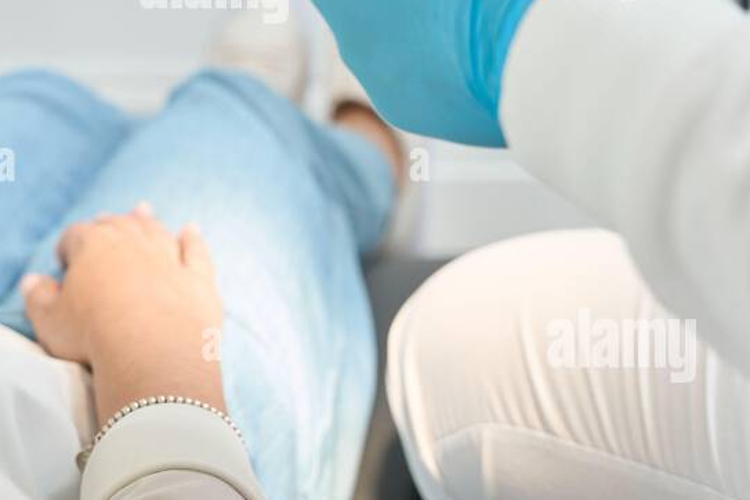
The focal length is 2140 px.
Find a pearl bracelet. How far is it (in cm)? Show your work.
Pixel: (147, 405)
Opposite edges: (78, 452), (216, 408)
Span in pixels = sqrt((216 - 78)**2 + (452 - 408)**2) = 145 px
Actual span ~ 5.7 cm
Distance = focal length * actual span / span in pixels = 2140 * 5.7 / 145 = 84.1 cm
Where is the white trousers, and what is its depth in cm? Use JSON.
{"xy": [597, 431], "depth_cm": 89.1}
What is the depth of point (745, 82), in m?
0.613
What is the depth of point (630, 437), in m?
0.881
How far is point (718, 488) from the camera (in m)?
0.856
